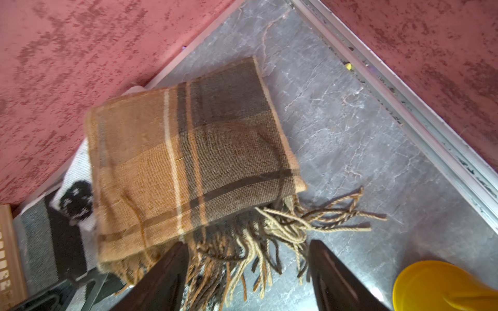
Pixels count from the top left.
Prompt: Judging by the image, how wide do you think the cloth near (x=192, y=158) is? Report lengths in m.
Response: 0.265 meters, roughly.

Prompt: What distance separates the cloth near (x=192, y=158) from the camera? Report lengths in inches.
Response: The camera is 8.7 inches from the cloth near (x=192, y=158).

